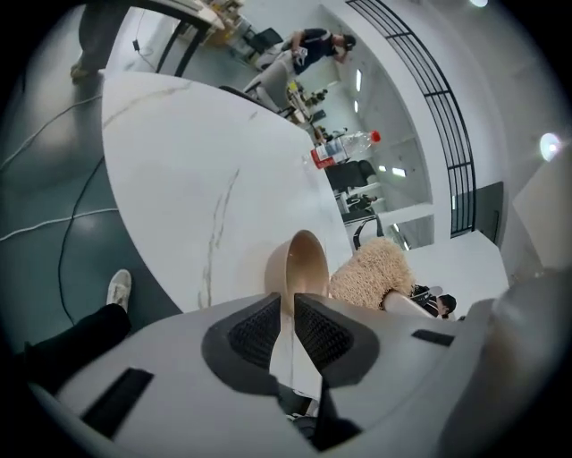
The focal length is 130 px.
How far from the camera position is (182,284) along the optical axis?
84mm

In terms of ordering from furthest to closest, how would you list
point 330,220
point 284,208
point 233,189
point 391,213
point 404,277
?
1. point 391,213
2. point 330,220
3. point 284,208
4. point 233,189
5. point 404,277

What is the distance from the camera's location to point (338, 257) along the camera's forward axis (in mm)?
471

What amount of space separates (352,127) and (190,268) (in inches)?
274.78

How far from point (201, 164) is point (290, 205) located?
16.6cm

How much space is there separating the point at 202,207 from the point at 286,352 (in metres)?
0.215

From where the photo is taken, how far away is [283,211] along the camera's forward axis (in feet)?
0.756

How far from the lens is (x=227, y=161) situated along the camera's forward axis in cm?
15.0

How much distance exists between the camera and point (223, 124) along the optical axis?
15.4cm

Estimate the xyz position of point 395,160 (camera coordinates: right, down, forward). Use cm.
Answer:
(349.0, -216.1, 343.2)

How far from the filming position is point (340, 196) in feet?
9.497

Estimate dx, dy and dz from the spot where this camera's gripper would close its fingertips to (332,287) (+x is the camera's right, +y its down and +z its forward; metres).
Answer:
(0.040, 0.011, 0.023)

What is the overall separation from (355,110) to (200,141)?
6.955 metres

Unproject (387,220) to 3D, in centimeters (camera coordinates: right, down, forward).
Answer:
(224.3, -14.9, 264.1)

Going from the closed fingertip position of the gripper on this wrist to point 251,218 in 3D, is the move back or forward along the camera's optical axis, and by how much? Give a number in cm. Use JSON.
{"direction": "forward", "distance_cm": 5.4}

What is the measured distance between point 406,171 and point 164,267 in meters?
4.857

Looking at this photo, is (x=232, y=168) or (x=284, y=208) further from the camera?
(x=284, y=208)

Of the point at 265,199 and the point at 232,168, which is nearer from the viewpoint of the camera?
the point at 232,168

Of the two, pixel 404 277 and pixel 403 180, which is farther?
pixel 403 180

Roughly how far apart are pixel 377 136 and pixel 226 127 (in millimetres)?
354

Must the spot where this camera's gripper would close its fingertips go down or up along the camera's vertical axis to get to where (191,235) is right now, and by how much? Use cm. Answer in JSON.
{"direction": "up", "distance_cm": 4.6}

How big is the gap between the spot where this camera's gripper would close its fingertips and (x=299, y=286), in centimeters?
9.6

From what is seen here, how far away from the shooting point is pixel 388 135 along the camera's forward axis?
3.186 metres

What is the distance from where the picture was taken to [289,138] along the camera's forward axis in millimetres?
345

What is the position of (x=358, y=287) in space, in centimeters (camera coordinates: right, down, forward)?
(6.9, 5.9, 11.6)

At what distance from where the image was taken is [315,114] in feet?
15.898

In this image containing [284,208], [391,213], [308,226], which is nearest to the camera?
[284,208]
